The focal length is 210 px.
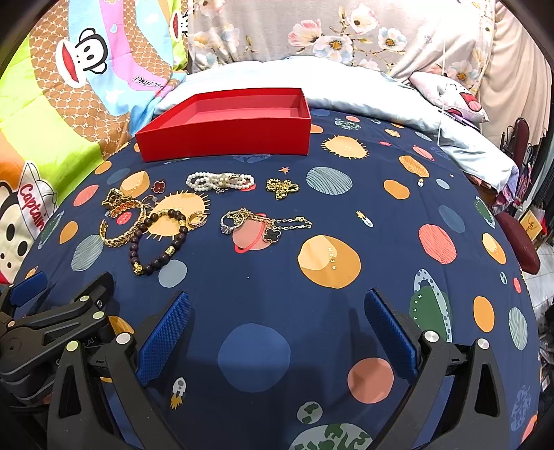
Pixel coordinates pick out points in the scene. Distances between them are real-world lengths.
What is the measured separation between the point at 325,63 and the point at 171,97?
86.3cm

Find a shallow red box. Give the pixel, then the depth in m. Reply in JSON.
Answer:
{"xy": [225, 138], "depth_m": 0.240}

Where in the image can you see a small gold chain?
(282, 188)

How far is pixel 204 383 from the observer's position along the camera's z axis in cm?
9.7

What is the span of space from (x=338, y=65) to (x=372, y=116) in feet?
2.511

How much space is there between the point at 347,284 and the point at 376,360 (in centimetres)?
5.7

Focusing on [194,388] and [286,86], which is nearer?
[194,388]

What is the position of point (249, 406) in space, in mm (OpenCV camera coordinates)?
(-16, 96, 89)

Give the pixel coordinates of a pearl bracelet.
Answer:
(219,182)

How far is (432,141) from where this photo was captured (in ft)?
1.240

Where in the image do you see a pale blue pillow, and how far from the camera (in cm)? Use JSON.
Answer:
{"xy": [346, 86], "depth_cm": 54.6}

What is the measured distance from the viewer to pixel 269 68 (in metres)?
0.801

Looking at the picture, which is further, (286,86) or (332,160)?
(286,86)

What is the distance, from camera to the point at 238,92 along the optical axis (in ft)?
1.271

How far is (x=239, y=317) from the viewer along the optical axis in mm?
126

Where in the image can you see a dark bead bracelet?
(158, 238)

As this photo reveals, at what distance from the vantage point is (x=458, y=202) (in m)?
0.213

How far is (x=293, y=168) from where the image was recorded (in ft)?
0.777

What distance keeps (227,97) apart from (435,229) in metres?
0.457

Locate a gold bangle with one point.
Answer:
(123, 221)

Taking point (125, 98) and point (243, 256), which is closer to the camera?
point (243, 256)

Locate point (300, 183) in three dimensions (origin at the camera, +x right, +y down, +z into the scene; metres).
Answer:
(0.023, -0.051, 0.219)

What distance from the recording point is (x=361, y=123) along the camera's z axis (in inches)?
14.89
